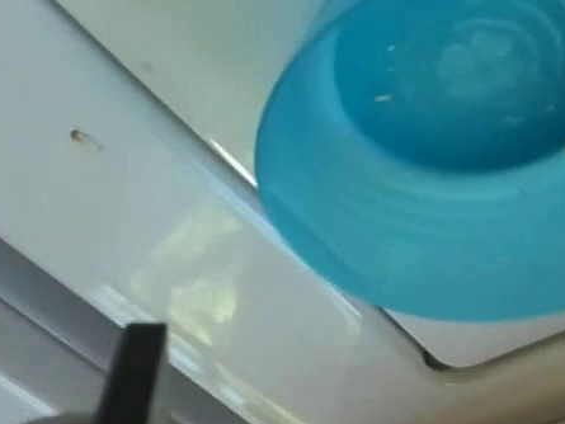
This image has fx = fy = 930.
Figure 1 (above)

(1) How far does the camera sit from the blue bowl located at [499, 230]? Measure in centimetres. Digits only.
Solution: 30.1
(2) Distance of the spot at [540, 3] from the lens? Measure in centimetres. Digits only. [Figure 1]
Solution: 25.7
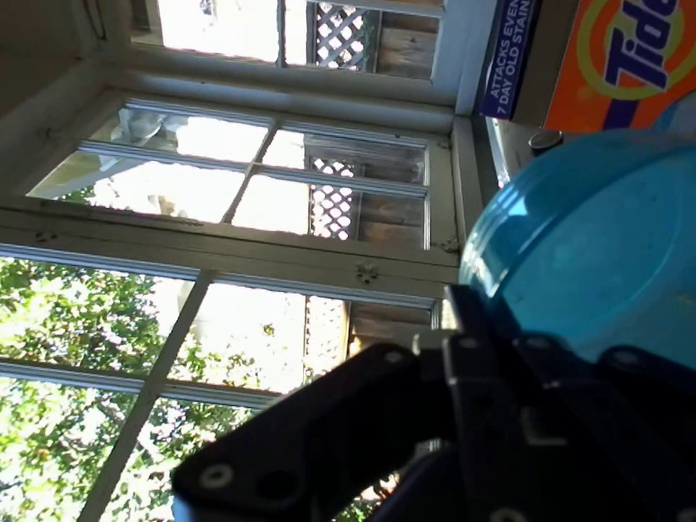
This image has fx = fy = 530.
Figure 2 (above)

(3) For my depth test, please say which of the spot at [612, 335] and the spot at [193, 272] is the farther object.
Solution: spot at [193, 272]
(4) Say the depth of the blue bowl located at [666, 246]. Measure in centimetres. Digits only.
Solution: 19.3
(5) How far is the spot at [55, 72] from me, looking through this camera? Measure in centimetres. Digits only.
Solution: 132.2
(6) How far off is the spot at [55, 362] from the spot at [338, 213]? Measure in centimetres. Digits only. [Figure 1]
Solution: 18.0
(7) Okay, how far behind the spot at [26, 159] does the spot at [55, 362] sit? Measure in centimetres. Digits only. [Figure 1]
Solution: 10.7
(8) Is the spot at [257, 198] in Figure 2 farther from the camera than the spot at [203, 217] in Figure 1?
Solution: yes
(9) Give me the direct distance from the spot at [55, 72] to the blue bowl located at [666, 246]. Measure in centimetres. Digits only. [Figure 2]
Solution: 146.6
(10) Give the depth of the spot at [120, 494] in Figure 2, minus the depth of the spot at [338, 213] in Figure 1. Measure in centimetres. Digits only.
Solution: 35.8
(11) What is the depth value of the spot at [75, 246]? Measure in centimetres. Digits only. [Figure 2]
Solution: 95.3
